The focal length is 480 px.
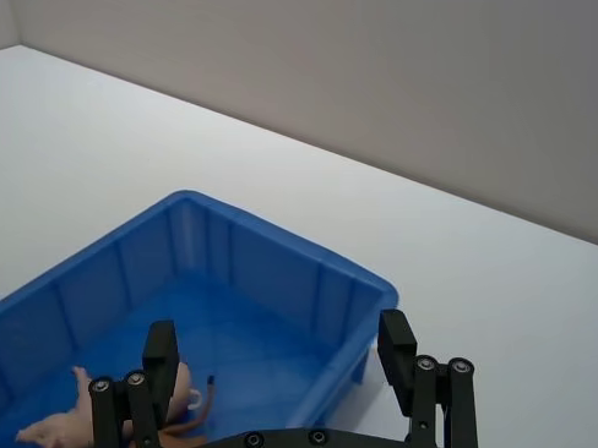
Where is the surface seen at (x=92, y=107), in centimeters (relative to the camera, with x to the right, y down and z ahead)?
(-27.0, -15.3, 60.8)

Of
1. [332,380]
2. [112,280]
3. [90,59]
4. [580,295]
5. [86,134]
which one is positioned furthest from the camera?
[90,59]

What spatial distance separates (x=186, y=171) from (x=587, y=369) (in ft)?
1.26

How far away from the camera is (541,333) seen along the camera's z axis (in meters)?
0.36

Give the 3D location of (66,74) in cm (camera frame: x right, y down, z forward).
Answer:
(-34.5, -22.4, 68.5)

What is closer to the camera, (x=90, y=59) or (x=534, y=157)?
(x=534, y=157)

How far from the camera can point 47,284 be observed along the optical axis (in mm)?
269

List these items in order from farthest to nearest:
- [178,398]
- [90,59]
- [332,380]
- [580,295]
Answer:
[90,59], [580,295], [178,398], [332,380]

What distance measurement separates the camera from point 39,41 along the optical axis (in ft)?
2.48

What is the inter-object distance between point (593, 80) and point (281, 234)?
283 mm

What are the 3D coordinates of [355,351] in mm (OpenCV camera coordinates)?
(28, 65, 250)

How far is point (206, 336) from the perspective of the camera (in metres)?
0.33

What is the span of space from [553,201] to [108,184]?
1.399 feet

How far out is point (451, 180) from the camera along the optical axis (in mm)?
501

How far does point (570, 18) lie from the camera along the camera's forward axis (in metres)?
0.38

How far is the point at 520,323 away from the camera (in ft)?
1.20

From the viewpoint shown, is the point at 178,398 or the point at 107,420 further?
the point at 178,398

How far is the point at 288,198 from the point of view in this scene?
0.47 meters

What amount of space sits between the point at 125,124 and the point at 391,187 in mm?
327

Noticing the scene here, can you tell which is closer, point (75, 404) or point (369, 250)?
point (75, 404)

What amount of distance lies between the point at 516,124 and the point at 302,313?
0.871 feet

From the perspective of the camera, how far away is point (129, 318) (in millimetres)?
338

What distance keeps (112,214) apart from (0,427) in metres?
0.21
